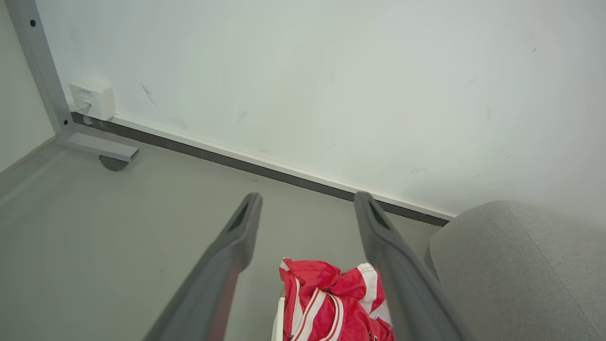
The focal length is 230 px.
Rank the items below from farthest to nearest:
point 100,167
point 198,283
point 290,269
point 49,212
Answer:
1. point 100,167
2. point 49,212
3. point 290,269
4. point 198,283

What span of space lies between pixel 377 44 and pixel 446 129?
1.033ft

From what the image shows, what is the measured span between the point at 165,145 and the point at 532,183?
1.24 metres

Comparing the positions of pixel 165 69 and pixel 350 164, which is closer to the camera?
pixel 165 69

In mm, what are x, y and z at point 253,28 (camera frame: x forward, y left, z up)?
(524, 116, 352)

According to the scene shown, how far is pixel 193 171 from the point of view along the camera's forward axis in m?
0.72

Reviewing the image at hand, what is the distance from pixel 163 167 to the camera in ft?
2.28

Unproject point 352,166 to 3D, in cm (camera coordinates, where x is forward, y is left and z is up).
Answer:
(76.2, -16.1, 4.9)

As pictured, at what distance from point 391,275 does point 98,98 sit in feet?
2.74

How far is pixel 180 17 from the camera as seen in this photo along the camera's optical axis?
516mm

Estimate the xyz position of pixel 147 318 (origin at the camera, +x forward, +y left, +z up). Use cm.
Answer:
(43.0, 29.9, -26.6)

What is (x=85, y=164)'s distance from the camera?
61.7 cm

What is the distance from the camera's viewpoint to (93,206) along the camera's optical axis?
1.787 feet

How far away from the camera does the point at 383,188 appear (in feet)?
2.68

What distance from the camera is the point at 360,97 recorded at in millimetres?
613

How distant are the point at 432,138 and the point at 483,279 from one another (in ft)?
1.28

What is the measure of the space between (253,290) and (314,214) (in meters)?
0.31

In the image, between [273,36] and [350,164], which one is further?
[350,164]

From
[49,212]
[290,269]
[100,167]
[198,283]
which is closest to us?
[198,283]

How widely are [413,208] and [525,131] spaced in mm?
401

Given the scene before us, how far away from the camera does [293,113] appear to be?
654 millimetres

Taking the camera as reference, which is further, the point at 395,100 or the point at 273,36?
the point at 395,100

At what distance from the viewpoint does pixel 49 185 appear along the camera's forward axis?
0.54 metres
